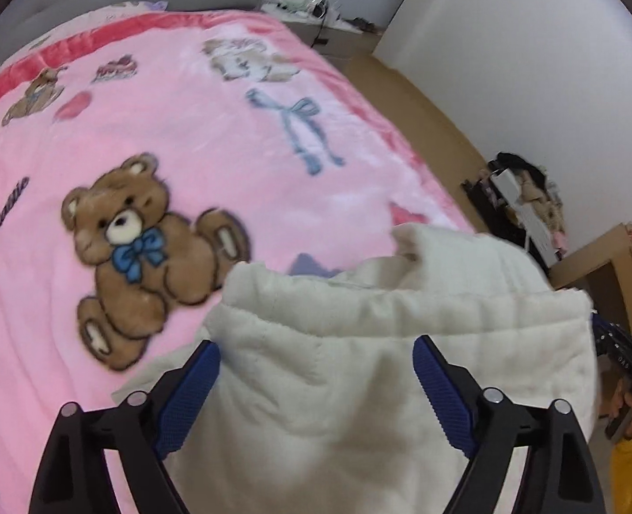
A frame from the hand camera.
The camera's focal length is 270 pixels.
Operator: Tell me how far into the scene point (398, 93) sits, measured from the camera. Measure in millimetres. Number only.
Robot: 1676
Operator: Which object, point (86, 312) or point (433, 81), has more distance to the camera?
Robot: point (433, 81)
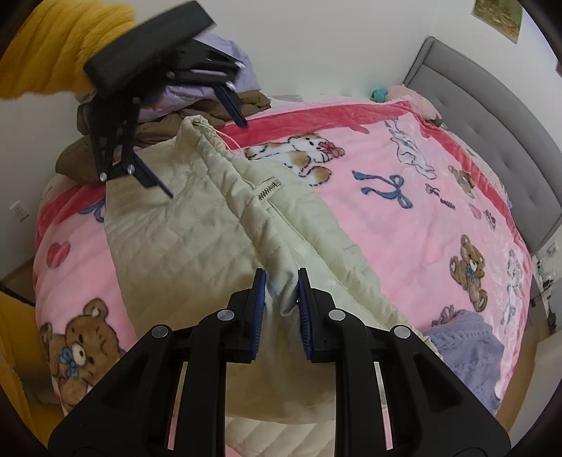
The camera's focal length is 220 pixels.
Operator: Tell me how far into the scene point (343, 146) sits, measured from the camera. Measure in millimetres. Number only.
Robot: 573
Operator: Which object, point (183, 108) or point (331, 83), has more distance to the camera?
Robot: point (331, 83)
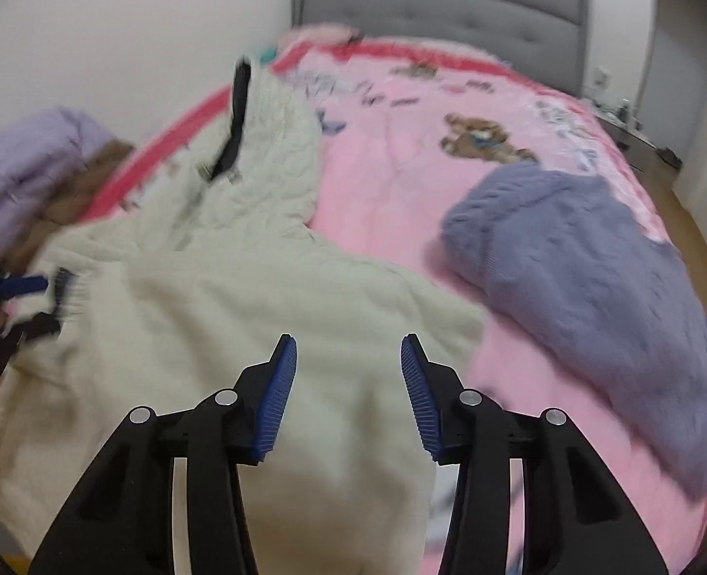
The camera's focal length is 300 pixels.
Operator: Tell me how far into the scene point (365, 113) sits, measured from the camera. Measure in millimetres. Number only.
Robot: 544
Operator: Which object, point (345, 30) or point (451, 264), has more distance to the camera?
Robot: point (345, 30)
